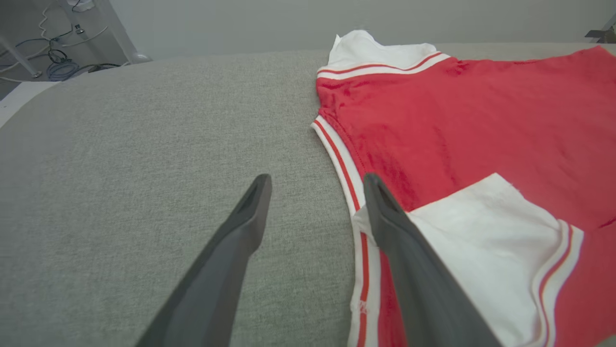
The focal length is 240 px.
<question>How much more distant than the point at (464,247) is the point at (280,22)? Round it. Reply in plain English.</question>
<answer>by 36 cm</answer>
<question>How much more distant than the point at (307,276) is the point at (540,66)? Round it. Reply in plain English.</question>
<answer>by 14 cm</answer>
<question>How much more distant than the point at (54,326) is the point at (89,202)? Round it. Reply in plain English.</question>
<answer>by 4 cm</answer>
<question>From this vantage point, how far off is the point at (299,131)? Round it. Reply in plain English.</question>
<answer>Depth: 20 cm.</answer>
